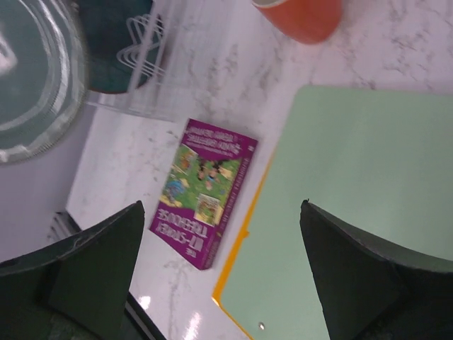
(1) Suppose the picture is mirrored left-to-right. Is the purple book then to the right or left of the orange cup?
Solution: Right.
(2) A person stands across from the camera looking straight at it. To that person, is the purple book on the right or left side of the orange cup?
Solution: Right.
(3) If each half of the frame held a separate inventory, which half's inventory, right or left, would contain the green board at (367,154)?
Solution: Right.
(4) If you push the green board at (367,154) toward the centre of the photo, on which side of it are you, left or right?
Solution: Right.
